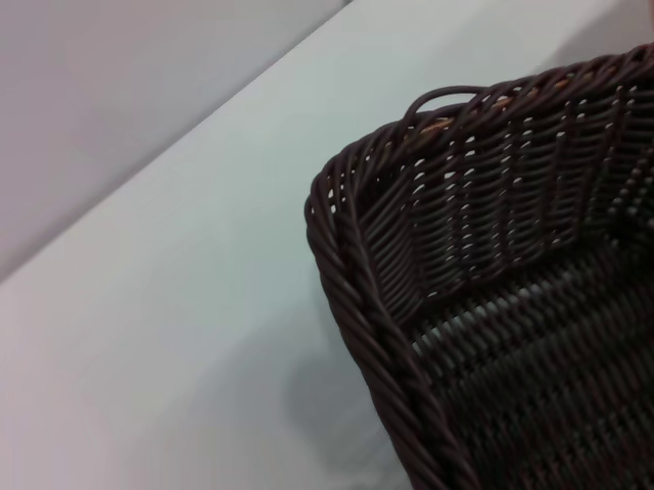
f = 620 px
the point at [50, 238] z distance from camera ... 472 millimeters
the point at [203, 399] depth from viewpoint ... 382 millimeters
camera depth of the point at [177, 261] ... 433 millimeters
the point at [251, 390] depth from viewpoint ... 378 millimeters
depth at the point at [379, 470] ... 345 millimeters
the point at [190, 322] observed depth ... 409 millimeters
